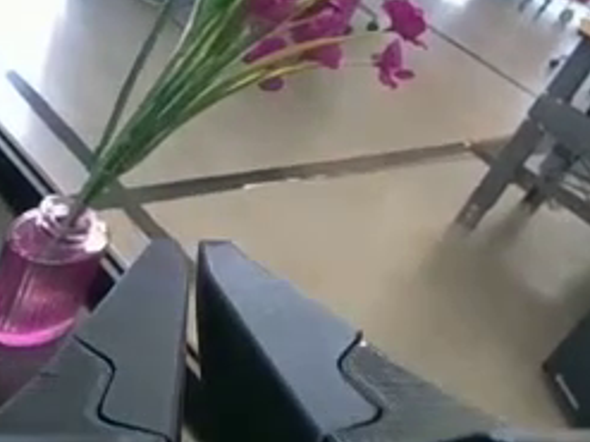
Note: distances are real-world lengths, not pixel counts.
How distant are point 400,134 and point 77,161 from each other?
5.361 feet

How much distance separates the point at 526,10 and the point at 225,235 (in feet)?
11.994

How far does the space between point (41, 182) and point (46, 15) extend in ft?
8.254

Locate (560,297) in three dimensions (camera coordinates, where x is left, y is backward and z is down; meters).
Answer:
(-0.852, -2.835, 0.243)

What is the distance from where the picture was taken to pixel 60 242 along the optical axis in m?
0.412

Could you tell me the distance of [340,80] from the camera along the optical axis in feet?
11.854

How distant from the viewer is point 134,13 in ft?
10.552

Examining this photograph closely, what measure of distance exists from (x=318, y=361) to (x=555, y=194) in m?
2.983

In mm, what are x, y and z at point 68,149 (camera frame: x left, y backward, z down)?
(653, -2163, -204)

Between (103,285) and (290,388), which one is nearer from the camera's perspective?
(290,388)

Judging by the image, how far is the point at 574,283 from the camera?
2966 millimetres

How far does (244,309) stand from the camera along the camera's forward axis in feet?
0.275

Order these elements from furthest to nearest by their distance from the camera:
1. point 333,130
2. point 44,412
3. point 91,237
point 333,130 → point 91,237 → point 44,412

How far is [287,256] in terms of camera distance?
2265 mm

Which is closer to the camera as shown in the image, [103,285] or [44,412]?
[44,412]

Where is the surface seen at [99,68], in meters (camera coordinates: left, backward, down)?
(0.693, -2.660, -0.542)

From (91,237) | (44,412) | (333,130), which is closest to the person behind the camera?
(44,412)

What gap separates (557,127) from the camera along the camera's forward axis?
2661mm

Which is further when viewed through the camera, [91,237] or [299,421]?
[91,237]

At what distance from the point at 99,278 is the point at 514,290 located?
7.796 feet

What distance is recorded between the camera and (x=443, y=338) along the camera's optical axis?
230.4 cm

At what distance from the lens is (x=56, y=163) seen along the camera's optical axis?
207.2 cm

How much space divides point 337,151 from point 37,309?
8.541 ft
